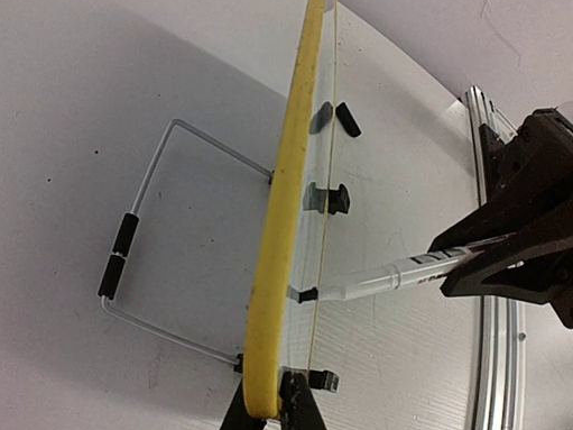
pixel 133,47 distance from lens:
30.9 cm
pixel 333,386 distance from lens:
22.4 cm
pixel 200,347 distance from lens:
23.6 cm
